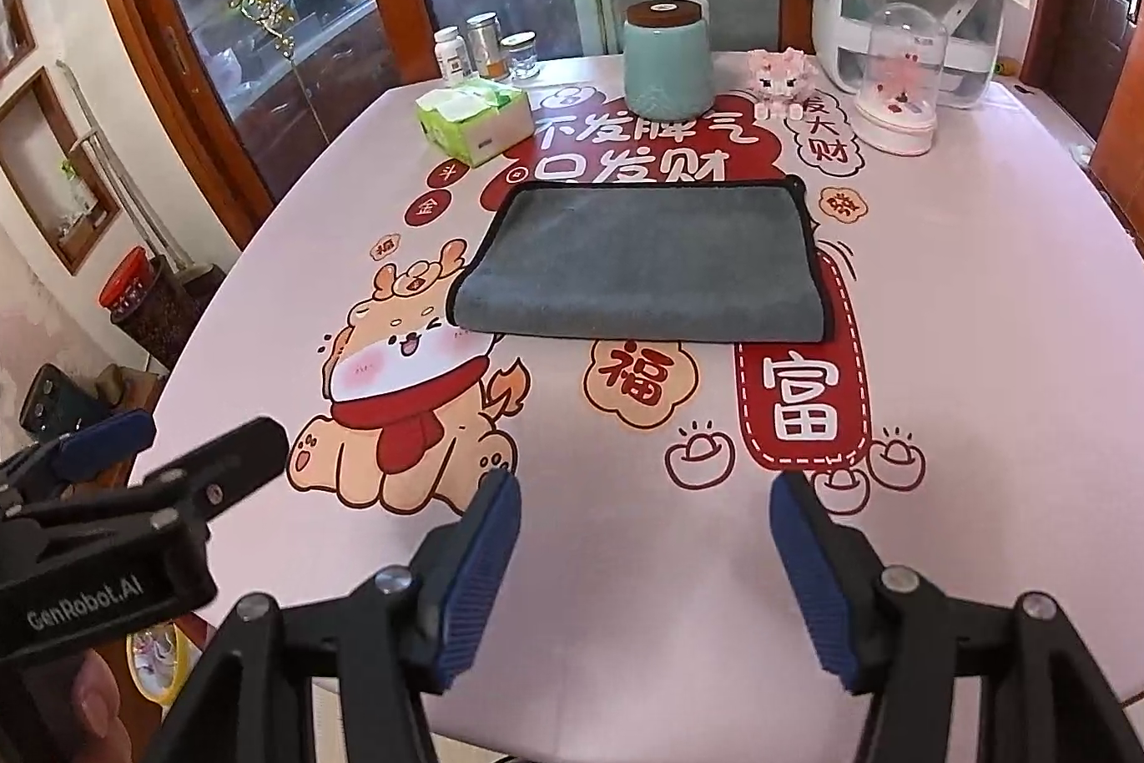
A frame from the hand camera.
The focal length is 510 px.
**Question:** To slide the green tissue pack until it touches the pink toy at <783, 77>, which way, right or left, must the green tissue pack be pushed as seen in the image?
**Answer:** right

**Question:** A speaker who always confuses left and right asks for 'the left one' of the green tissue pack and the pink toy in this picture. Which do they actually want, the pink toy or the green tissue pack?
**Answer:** the pink toy

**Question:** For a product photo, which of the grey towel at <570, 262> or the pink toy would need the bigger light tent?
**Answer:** the grey towel

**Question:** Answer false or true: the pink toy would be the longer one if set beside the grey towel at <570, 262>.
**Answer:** false

